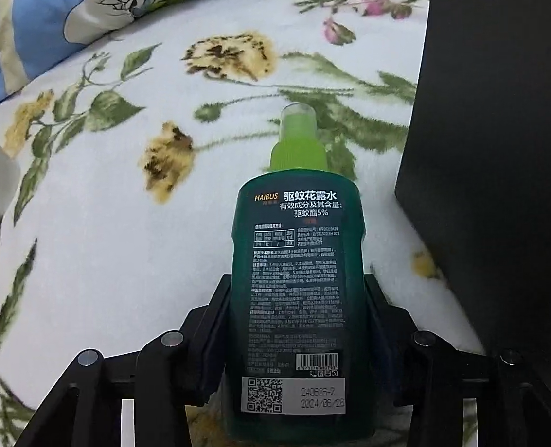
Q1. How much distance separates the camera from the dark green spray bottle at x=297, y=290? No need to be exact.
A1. about 9 cm

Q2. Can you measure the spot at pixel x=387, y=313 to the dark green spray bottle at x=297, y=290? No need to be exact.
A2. about 3 cm

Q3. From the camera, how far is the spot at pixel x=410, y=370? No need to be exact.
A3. about 7 cm

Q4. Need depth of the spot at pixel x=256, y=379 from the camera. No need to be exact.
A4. about 8 cm

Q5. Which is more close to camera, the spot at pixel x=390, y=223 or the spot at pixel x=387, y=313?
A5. the spot at pixel x=387, y=313

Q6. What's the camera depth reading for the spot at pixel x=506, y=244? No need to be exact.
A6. about 6 cm

